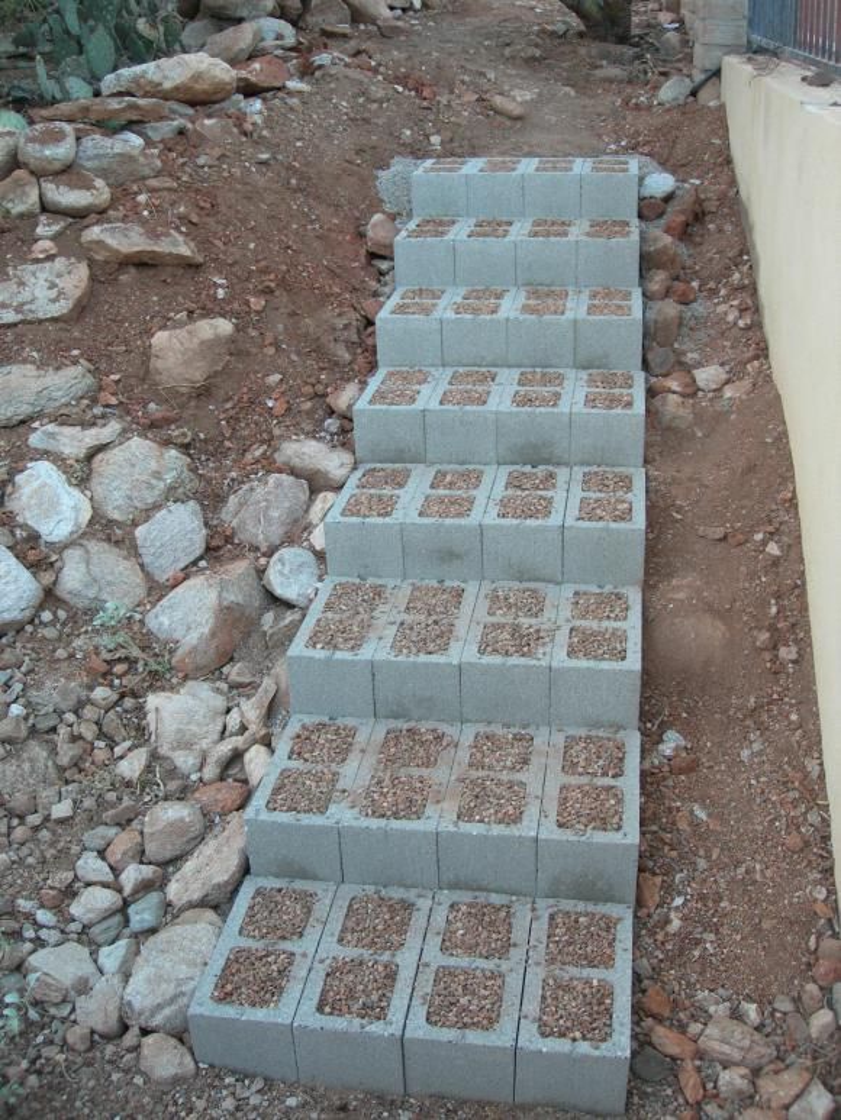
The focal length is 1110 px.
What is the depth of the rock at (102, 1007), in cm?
349.2
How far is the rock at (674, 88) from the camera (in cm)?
732.4
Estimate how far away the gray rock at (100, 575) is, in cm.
459.0
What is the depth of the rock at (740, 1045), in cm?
323.0
